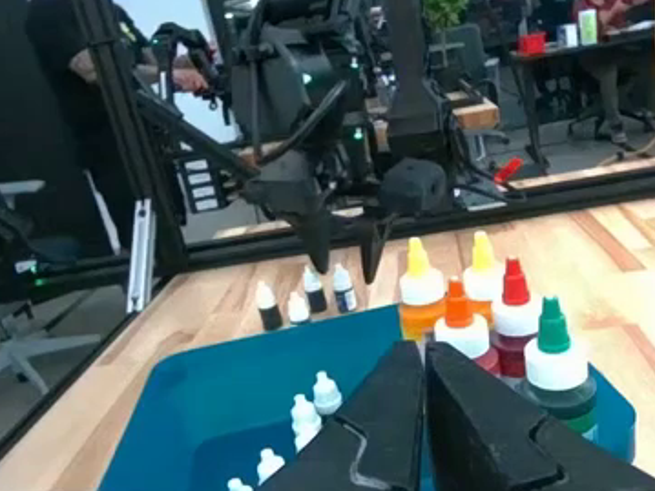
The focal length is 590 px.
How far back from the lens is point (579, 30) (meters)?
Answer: 3.62 m
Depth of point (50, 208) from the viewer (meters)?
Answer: 2.64 m
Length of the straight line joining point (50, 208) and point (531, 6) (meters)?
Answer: 3.11 m
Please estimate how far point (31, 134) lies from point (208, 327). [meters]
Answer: 2.32 m
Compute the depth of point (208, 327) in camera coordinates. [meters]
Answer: 0.63 m
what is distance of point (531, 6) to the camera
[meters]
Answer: 3.83 m
